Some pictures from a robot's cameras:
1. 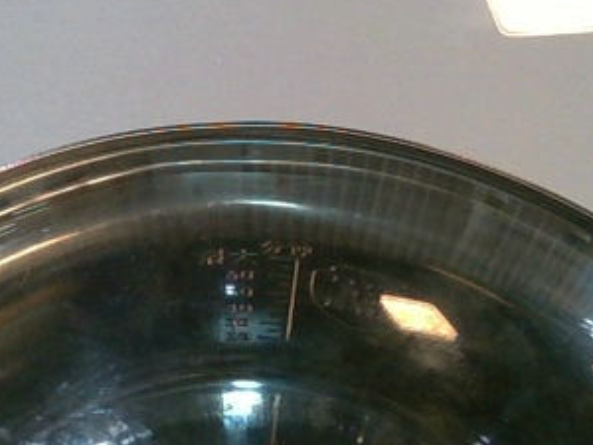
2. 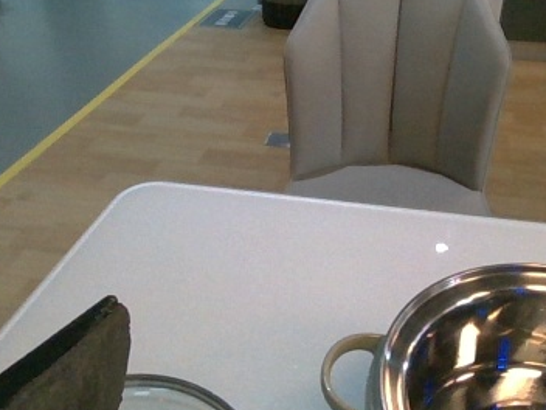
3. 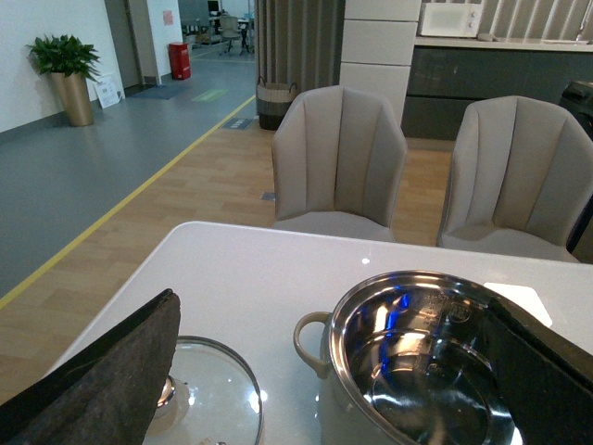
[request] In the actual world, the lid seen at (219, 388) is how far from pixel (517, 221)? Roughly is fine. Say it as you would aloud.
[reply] one hundred thirty-one centimetres
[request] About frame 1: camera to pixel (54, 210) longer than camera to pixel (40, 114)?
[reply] no
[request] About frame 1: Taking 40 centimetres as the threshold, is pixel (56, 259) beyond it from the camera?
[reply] no
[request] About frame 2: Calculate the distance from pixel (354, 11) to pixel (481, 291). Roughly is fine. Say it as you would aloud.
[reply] one hundred three centimetres
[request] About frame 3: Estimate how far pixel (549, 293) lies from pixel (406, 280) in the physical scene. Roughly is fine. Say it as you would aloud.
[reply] thirty-nine centimetres
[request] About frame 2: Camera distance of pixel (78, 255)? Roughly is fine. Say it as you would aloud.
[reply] seventy-four centimetres
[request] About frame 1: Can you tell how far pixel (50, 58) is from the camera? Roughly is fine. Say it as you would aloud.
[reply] forty-one centimetres
